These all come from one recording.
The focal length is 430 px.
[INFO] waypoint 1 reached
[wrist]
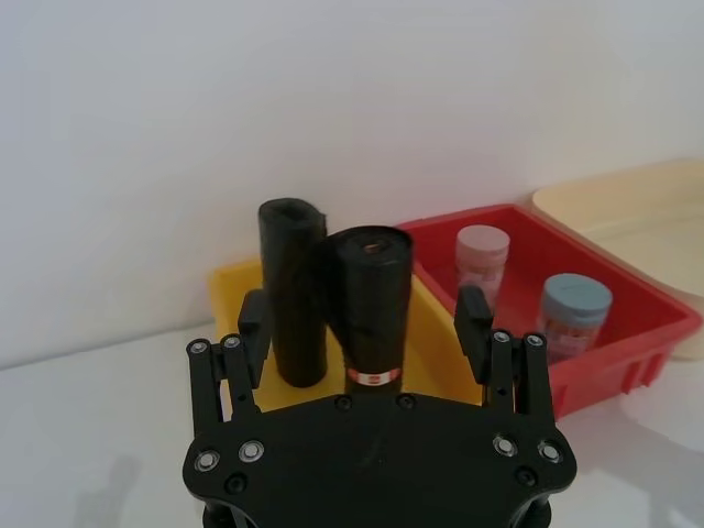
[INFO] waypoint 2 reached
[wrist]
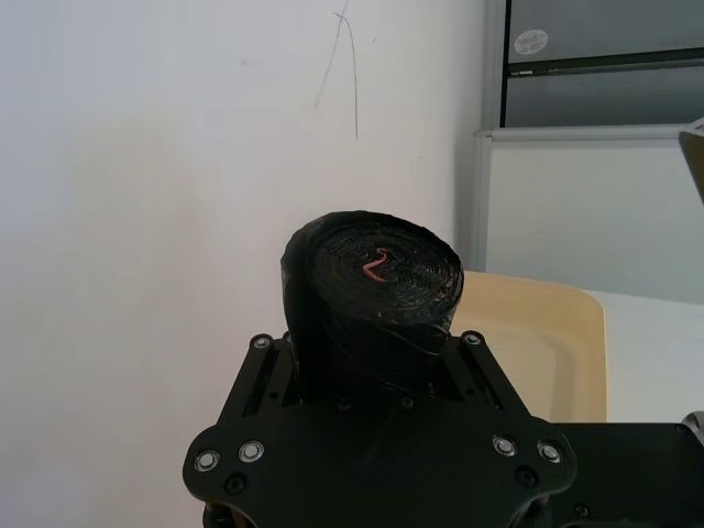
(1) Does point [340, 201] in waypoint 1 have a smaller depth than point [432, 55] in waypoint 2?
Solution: yes
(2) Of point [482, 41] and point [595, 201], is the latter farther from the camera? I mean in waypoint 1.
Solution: yes
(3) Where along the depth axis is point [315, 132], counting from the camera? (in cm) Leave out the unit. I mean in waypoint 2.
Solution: 38.3
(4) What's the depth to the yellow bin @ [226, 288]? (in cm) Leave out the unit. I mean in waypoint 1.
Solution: 41.5
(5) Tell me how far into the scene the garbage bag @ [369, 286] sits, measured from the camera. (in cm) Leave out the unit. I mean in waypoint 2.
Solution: 12.9
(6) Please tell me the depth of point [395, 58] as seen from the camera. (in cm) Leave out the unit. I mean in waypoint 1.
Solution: 40.6
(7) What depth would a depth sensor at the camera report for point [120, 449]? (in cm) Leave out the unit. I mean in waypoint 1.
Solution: 31.9
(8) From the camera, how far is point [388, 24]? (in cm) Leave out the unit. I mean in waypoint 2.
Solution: 49.5
